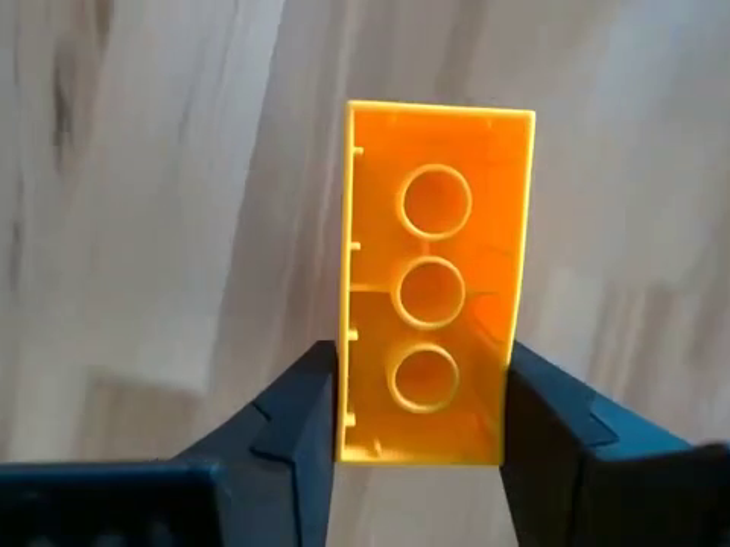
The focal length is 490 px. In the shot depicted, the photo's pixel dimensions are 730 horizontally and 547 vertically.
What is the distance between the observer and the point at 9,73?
13.3cm

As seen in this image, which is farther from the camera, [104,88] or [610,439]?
[104,88]

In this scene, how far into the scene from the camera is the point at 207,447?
6.3 cm

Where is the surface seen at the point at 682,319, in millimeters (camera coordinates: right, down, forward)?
(93, 14, 145)

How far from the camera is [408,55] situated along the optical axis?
13.8 cm

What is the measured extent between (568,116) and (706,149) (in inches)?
1.67

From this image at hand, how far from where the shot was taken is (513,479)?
8.1 cm

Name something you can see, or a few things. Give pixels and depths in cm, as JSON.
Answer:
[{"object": "orange-yellow block", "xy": [437, 228], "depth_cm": 8.8}]

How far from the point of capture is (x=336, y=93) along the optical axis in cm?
13.8

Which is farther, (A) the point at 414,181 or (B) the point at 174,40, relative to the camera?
(B) the point at 174,40

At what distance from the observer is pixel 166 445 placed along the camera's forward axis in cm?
14.0

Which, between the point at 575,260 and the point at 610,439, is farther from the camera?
the point at 575,260

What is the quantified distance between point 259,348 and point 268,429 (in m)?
0.075

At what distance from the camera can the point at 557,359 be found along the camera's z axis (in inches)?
5.66

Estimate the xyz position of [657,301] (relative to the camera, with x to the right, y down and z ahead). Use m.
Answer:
(0.086, 0.008, 0.144)

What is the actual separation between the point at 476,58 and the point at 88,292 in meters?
0.128

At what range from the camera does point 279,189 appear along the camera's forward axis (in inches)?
5.44

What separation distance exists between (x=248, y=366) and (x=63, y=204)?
0.069 m
